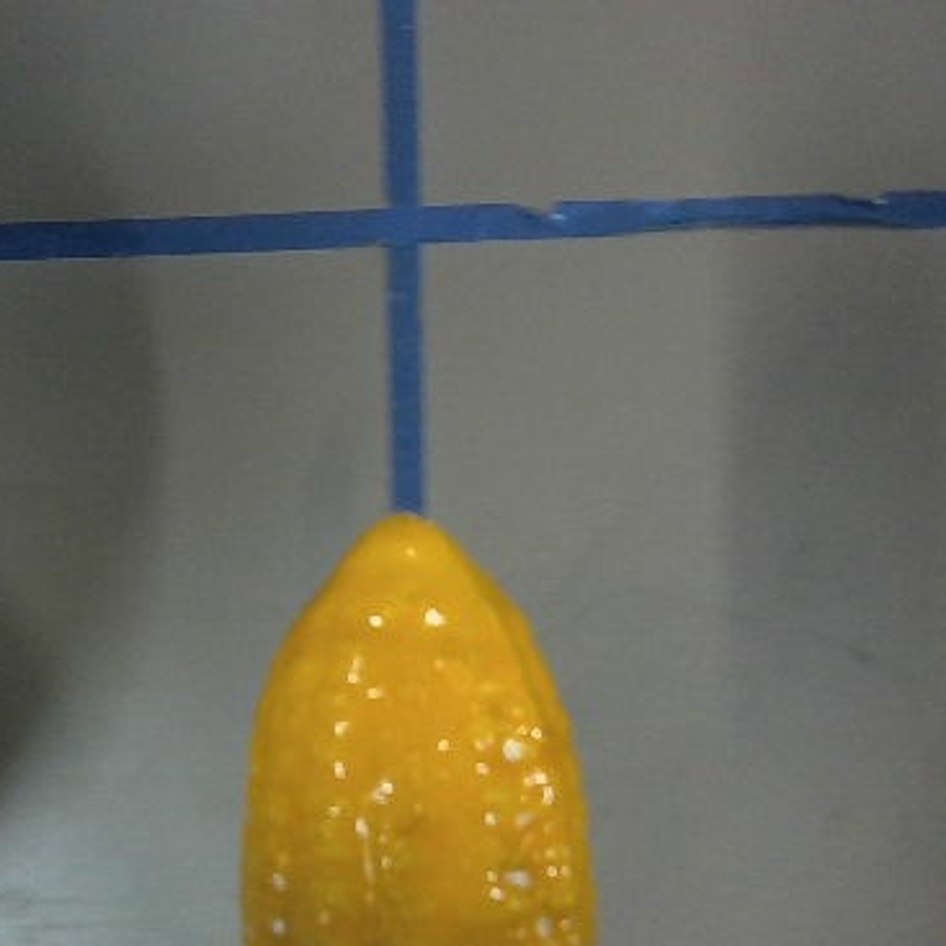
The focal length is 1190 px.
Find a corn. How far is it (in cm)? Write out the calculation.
Pixel: (413, 890)
Edges: (243, 876), (588, 876)
Span in pixels = 588 - 243 = 345 px
Physical span ≈ 3.7 cm
Depth = focal length · physical span / span in pixels = 1190 · 3.7 / 345 = 12.8 cm
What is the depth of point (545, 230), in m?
0.330
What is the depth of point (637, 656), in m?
0.348
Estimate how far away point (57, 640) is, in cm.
35.5
